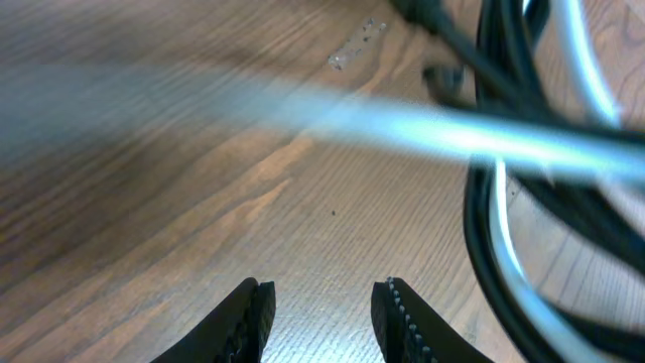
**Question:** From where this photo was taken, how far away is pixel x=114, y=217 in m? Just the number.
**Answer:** 0.186

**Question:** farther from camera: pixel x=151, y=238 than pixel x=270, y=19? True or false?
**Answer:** False.

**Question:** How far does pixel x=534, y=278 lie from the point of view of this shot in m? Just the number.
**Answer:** 0.295

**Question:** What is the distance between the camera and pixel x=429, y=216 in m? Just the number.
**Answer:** 0.269

